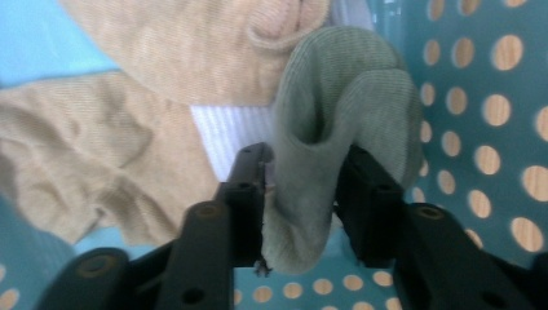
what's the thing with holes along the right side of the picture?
a teal plastic basket
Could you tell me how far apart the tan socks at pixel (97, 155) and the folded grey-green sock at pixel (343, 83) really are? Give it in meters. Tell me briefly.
About 0.108 meters apart.
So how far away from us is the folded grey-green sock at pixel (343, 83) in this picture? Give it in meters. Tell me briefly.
Looks like 0.081 meters.
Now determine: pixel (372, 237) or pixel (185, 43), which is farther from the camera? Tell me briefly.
It's pixel (185, 43).
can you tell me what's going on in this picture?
a black gripper is holding a grey-green sock over a teal basket with tan socks and other fabric in it.
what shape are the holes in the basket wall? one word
round
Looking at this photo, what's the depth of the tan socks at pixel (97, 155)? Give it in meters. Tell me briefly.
I'd say 0.123 meters.
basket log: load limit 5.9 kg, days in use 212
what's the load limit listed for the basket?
5.9 kg
